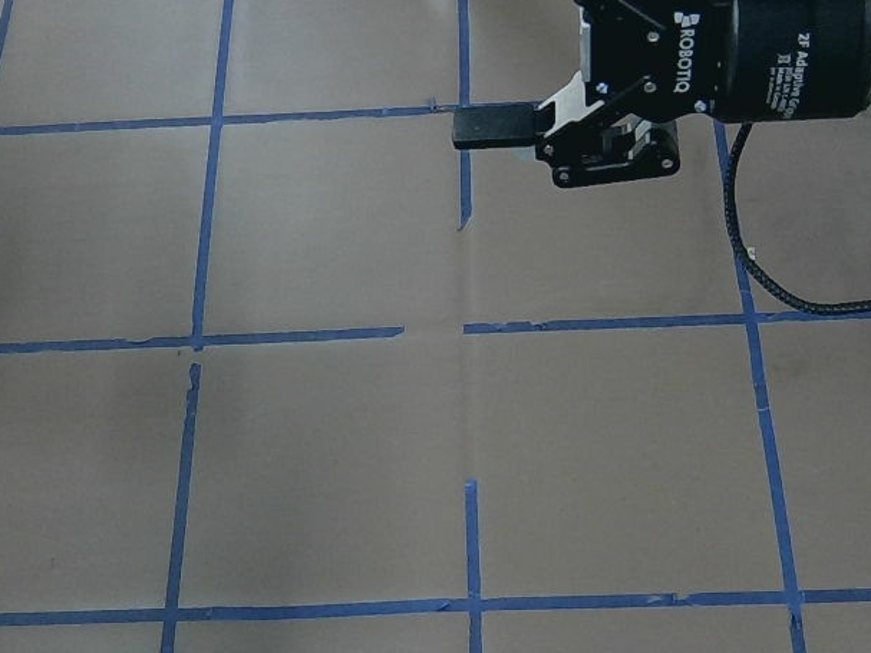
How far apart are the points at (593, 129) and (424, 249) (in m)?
0.49
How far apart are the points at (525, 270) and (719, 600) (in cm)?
32.6
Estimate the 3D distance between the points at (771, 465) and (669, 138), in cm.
44.3
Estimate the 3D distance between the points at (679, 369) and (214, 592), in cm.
42.8
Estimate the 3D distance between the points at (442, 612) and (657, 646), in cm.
16.7
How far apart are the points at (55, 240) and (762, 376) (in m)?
0.66
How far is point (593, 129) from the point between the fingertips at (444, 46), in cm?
7.5
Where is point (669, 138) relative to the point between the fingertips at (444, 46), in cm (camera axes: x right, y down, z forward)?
10.3, 3.4, 2.8
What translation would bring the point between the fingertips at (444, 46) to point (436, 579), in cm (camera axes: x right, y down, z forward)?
-0.7, 31.4, 36.5
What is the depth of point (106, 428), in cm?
86.6
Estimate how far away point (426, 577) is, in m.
0.80
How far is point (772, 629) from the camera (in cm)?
76.8
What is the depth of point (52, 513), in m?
0.83
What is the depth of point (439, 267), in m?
0.91
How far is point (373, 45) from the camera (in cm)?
102.5
